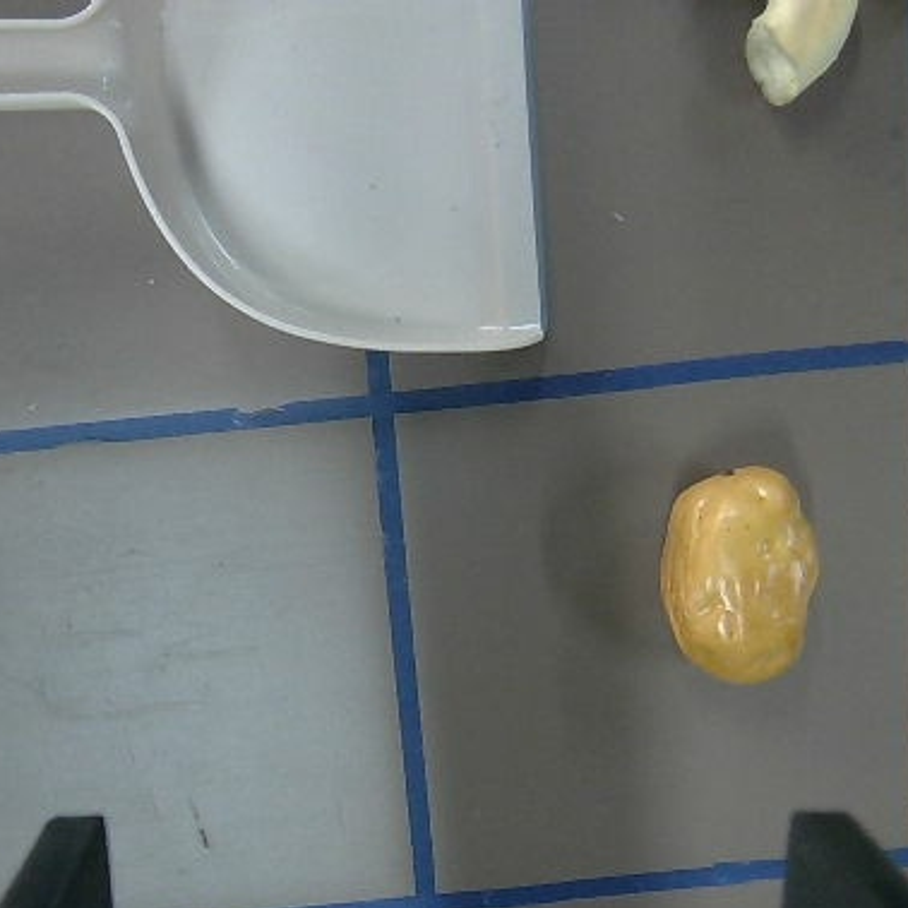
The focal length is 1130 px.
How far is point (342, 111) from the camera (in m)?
0.467
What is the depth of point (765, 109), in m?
0.470
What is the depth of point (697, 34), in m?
0.465
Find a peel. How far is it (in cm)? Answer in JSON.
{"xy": [801, 44], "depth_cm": 44.0}
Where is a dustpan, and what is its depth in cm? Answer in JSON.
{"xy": [347, 195], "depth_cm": 47.3}
